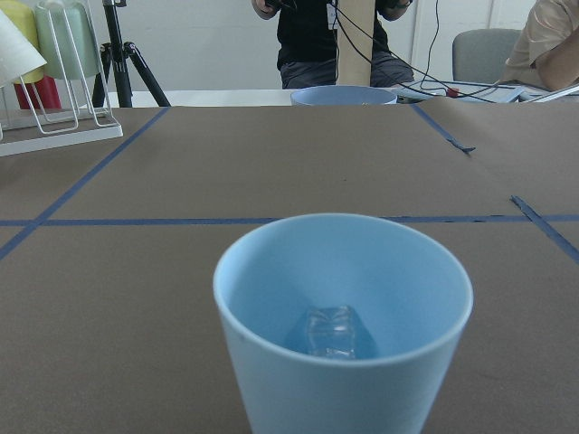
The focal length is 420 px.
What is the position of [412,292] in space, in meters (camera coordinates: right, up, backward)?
(0.044, -0.026, -0.150)

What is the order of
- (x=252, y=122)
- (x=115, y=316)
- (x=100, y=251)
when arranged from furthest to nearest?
(x=252, y=122)
(x=100, y=251)
(x=115, y=316)

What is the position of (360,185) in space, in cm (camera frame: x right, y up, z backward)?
(6.7, 3.2, -39.9)

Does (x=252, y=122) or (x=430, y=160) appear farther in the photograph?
(x=252, y=122)

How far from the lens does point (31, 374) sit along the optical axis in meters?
0.204

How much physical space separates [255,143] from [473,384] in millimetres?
386

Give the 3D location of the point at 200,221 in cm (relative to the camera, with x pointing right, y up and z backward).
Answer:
(-7.3, -0.1, -34.1)

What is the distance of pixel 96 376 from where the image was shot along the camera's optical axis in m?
0.203

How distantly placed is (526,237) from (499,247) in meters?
0.028

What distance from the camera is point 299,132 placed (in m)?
0.554

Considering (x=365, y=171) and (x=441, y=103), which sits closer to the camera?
(x=365, y=171)

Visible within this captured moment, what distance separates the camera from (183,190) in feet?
1.299

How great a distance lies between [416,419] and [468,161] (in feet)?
1.276

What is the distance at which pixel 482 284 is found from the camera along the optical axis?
0.860 feet

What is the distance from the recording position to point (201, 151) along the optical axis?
49.3 cm

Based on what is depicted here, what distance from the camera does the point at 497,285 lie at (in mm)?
261

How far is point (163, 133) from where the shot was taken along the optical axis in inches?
21.95

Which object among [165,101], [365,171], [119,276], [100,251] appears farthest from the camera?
[165,101]

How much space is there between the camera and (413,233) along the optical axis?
14.8 cm

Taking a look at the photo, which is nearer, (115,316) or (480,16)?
(115,316)

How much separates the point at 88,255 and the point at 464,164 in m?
0.370

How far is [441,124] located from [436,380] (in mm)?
527

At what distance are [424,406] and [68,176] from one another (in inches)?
16.58
